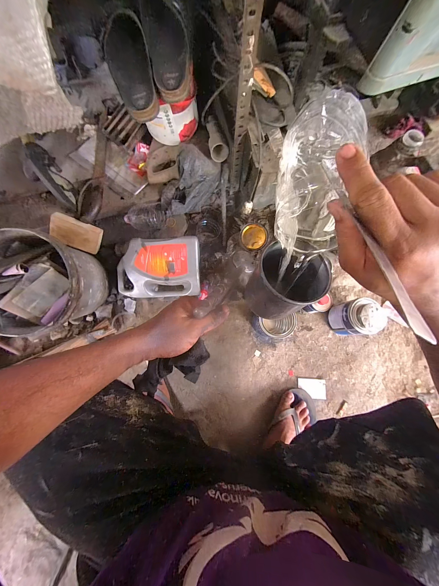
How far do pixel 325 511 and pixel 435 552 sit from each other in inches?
4.39

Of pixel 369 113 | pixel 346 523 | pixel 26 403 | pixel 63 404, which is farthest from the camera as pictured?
pixel 369 113

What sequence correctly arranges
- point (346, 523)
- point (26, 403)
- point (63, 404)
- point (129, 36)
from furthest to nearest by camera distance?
1. point (129, 36)
2. point (346, 523)
3. point (63, 404)
4. point (26, 403)

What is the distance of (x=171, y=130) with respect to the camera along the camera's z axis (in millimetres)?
614

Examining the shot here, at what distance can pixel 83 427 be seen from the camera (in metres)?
0.273

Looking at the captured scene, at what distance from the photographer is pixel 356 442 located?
0.308 m

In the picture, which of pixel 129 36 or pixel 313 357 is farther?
pixel 313 357

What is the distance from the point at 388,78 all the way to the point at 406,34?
5.9 centimetres

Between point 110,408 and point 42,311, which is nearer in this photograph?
point 110,408

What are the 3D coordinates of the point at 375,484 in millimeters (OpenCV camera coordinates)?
(204, 250, 269)

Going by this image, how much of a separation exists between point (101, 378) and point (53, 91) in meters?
0.420

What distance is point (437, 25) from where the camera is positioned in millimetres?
326

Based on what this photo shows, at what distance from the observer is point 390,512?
0.821 ft

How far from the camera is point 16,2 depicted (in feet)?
0.865

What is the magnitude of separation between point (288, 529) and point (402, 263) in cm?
28.0

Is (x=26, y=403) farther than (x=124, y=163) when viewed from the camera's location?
No

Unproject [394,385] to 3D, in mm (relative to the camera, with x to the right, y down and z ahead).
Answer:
(588, 312, 692)

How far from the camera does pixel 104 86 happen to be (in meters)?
0.744

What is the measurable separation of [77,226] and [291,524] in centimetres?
84.9

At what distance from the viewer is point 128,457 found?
0.304 meters

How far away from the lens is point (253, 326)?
2.334ft

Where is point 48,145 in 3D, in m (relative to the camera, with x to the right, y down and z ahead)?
(-0.622, -0.536, 0.749)

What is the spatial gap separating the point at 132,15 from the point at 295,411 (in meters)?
1.027
